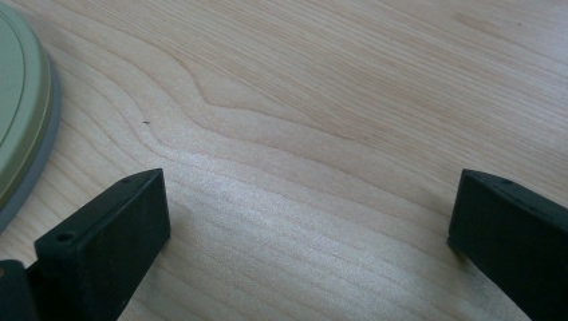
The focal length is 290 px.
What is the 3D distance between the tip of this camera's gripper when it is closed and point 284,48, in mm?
62

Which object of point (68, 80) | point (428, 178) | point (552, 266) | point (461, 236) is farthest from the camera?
point (68, 80)

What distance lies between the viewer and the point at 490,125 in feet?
0.374

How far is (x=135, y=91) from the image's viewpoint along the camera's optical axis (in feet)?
0.403

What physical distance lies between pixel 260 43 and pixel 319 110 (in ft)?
0.151

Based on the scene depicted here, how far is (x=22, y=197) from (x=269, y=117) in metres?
0.092

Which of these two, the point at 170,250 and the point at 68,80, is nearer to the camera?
the point at 170,250

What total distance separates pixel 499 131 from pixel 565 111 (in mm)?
31

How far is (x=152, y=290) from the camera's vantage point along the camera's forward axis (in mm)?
88

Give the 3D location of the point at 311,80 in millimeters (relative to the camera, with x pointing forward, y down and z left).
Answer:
(125, -34, -12)

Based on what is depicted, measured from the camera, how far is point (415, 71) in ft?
0.416

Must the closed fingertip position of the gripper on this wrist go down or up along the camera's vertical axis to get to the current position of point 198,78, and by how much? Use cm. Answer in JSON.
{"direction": "up", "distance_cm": 4.2}

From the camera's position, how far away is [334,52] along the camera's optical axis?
0.132 meters

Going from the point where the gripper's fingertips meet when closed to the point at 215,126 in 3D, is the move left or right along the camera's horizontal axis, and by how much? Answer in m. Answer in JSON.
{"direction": "left", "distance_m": 0.036}

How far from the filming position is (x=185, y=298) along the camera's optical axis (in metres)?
0.087

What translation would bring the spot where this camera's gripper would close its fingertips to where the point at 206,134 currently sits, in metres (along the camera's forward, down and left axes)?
(0.001, -0.017, 0.039)

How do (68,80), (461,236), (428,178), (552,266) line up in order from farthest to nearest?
(68,80) > (428,178) > (461,236) > (552,266)

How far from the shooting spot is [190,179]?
10.5cm

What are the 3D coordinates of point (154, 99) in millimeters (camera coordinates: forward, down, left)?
(121, -25, 54)

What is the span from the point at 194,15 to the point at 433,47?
0.379 ft

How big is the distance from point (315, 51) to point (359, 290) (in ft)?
0.329

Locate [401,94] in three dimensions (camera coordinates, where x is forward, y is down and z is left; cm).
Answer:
(12.1, -2.8, -4.9)

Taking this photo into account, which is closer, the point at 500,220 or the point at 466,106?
the point at 500,220

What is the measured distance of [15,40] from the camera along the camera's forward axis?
0.397 ft

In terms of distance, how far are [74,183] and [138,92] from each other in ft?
0.143

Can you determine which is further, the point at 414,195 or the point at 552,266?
the point at 414,195

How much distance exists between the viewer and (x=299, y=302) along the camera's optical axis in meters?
0.087
